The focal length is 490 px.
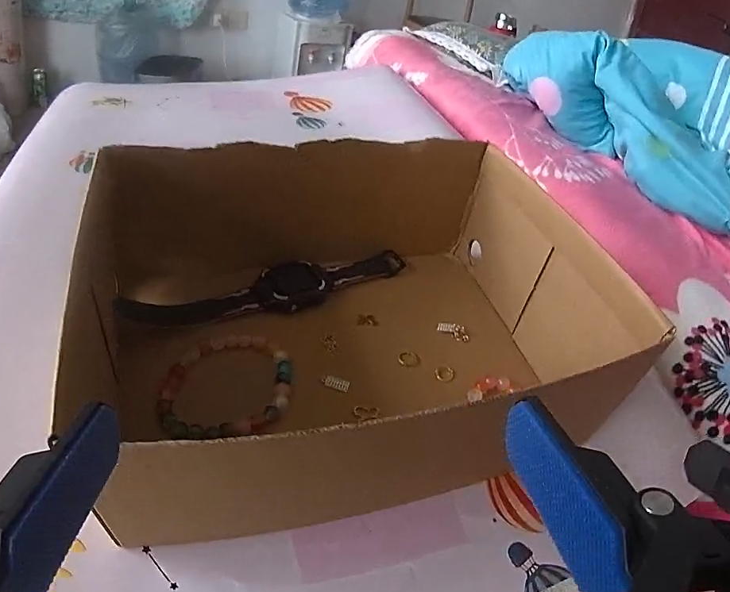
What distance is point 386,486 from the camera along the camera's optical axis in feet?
0.71

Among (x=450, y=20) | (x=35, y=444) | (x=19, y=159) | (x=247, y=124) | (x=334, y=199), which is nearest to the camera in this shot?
(x=35, y=444)

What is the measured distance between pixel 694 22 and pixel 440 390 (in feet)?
9.72

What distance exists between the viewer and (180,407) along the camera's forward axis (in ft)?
0.88

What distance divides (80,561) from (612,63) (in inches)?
30.35

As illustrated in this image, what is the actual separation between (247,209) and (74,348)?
7.41 inches

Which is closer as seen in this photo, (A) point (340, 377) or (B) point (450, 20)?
(A) point (340, 377)

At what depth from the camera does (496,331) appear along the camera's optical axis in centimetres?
37.2

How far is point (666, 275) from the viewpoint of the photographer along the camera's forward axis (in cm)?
42.6

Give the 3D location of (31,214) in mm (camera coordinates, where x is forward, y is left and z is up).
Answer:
(369, 306, 73)

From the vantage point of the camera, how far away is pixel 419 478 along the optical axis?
0.22 metres

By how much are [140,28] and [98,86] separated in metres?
1.22

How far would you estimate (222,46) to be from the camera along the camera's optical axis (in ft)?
5.96

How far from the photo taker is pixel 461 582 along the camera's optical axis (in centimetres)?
22.4

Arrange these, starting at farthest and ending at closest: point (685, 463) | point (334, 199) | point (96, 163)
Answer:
1. point (334, 199)
2. point (96, 163)
3. point (685, 463)

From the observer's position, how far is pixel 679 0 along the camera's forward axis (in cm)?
201.6

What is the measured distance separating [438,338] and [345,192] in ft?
0.42

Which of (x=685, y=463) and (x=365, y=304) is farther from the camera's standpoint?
(x=365, y=304)

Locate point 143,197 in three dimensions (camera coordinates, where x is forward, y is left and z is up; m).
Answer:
(0.297, 0.147, 0.066)

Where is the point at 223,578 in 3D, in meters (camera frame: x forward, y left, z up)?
(0.203, 0.065, -0.140)

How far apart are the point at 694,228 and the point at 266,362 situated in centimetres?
56.1

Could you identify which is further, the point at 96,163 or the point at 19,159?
the point at 19,159

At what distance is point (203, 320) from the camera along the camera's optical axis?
0.32 metres
